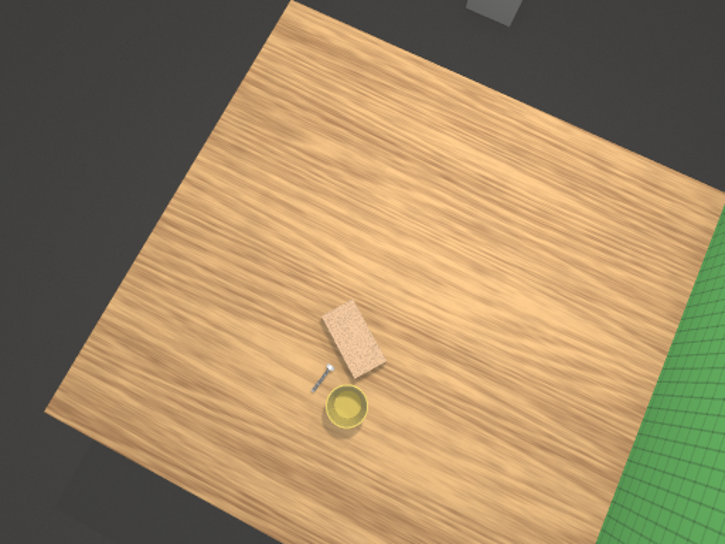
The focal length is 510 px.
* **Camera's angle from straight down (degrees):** 11
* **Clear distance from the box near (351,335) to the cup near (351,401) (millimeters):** 13
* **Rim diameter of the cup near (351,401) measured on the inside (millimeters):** 67
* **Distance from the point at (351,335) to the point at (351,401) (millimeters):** 119
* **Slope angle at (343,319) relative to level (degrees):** 0
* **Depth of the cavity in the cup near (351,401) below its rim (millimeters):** 49
